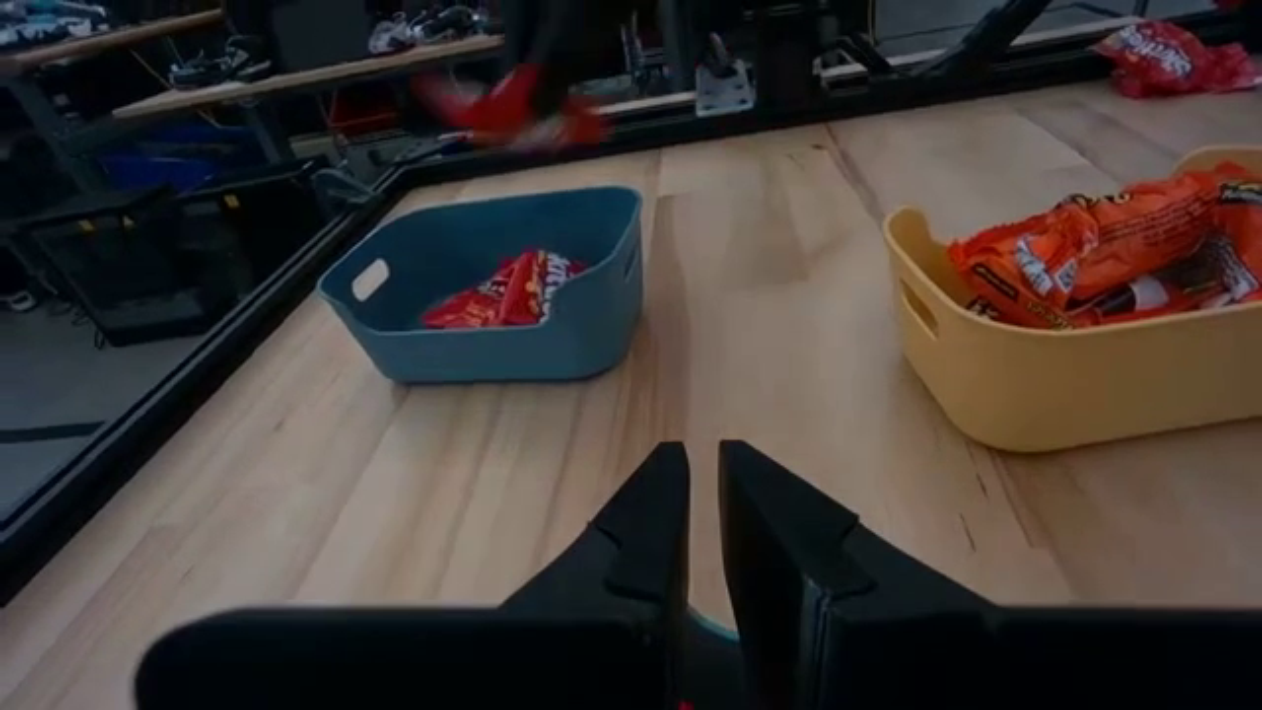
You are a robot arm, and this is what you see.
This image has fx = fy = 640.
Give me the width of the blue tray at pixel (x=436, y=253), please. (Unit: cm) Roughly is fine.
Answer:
about 16 cm
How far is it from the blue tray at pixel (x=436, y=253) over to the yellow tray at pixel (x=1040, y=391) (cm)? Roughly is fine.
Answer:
about 31 cm
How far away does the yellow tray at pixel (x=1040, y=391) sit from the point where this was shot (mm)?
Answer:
about 196 mm
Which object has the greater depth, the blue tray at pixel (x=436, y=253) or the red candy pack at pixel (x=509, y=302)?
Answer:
the blue tray
